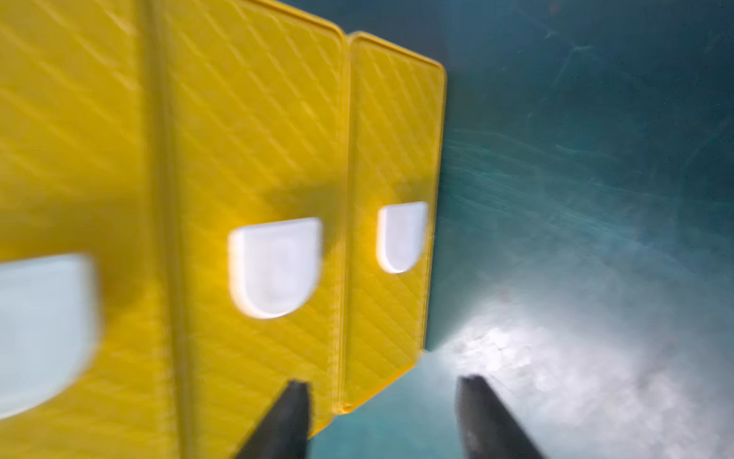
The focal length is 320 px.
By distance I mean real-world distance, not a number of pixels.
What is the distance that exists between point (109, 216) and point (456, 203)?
16.6 cm

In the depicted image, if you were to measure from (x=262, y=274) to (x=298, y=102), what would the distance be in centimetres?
6.3

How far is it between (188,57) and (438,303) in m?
0.18

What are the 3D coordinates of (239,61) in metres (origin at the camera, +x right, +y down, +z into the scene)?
(-0.043, -0.053, 0.107)

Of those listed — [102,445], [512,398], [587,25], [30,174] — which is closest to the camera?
[30,174]

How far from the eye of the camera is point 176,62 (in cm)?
9.7

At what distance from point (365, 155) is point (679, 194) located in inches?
5.06

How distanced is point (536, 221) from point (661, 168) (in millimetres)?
52

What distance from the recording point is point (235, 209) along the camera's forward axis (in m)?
0.12

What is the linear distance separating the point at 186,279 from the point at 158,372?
0.03 metres

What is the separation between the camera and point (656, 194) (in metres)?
0.12

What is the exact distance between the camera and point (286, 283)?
12.6 centimetres

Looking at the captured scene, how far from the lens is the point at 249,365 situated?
0.13 meters

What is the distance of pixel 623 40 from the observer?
0.13m

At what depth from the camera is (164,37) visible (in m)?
0.09

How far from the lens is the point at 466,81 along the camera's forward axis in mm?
182

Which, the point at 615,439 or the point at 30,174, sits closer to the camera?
the point at 30,174

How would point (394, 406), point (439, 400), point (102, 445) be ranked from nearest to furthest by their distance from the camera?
point (102, 445) < point (439, 400) < point (394, 406)

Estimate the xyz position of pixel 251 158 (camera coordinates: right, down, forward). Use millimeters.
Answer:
(-42, -24, 116)

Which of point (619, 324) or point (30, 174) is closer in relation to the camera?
point (30, 174)

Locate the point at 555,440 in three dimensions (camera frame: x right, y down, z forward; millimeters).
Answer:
(101, 105, 167)

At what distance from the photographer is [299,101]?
123mm

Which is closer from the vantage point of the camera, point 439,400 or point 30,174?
point 30,174
